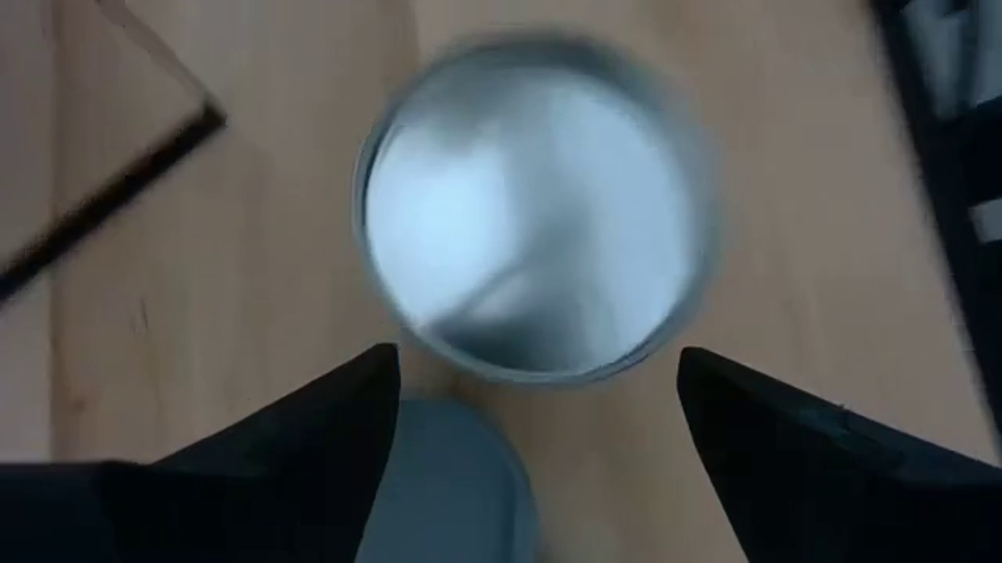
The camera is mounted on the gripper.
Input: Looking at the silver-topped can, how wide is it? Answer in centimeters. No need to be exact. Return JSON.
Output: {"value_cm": 7}
